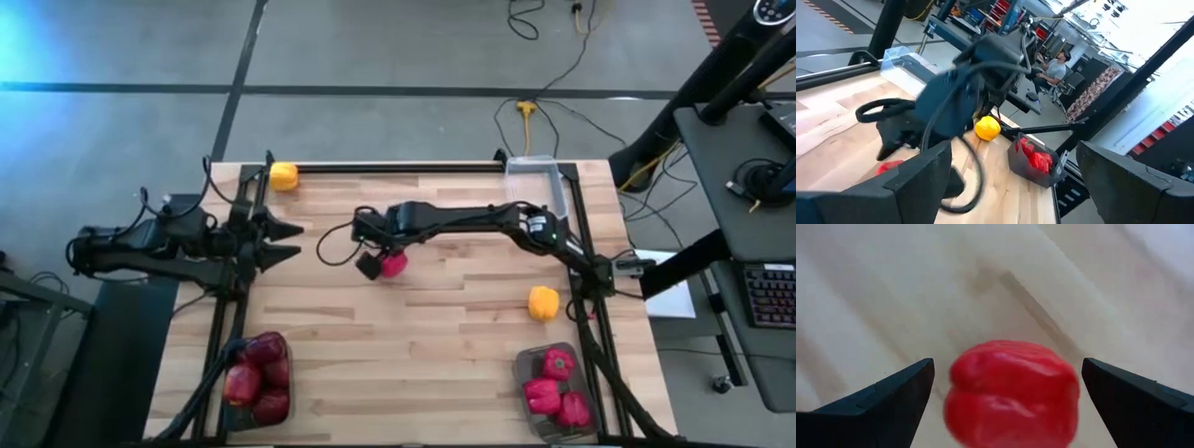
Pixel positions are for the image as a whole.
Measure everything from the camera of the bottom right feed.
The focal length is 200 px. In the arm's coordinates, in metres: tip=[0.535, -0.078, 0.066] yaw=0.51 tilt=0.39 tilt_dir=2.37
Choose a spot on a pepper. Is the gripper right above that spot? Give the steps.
Pepper: at (1010, 395)
Where the gripper would land: (1014, 365)
Error right in the image: about -0.003 m
Error up in the image: about -0.019 m
Image right, in the arm's axes = (cos(yaw), sin(yaw)) = (cos(0.51), sin(0.51)) = (0.873, 0.488)
Image up, in the arm's axes = (-sin(yaw), cos(yaw)) = (-0.488, 0.873)
Move = error right * image right + error up * image up = -0.003 * (0.873, 0.488) + (-0.019) * (-0.488, 0.873) = (0.007, -0.018) m
Target = tip + move = (0.535, -0.078) + (0.007, -0.018) = (0.542, -0.096) m
Length of the move = sqrt(0.007^2 + (-0.018)^2) = 0.019 m
Lined up (within 0.02 m)? 0.019 < 0.02, so yes
